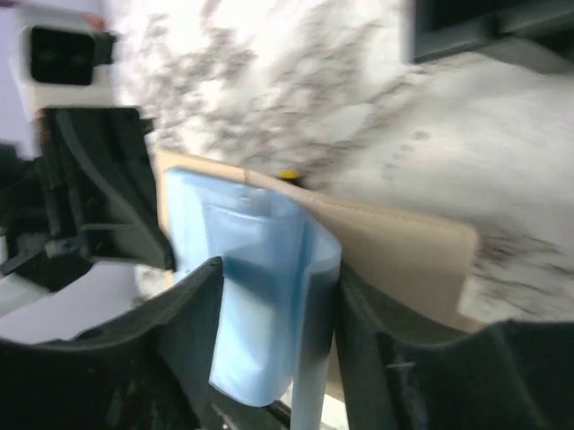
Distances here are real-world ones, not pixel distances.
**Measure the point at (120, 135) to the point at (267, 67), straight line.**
169 millimeters

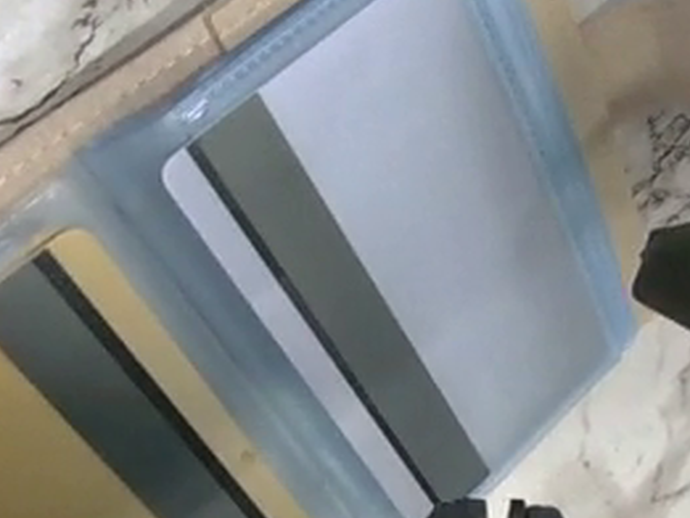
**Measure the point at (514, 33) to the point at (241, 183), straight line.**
54 millimeters

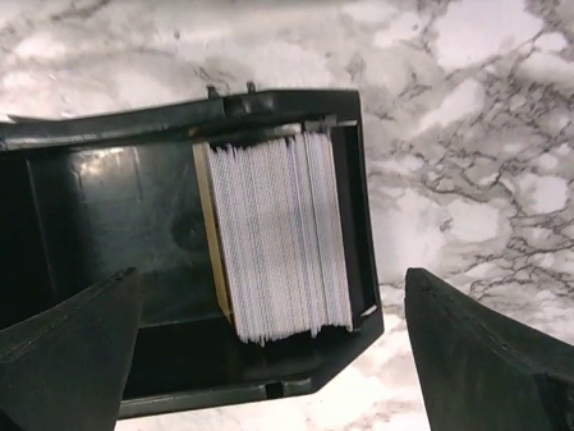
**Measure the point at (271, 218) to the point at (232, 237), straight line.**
19 millimeters

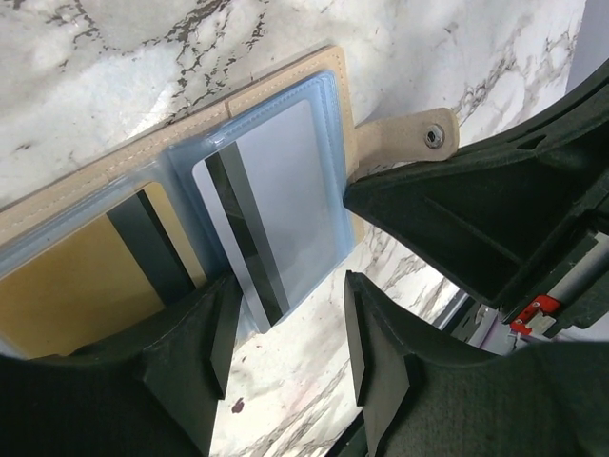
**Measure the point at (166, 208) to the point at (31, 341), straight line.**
52 millimeters

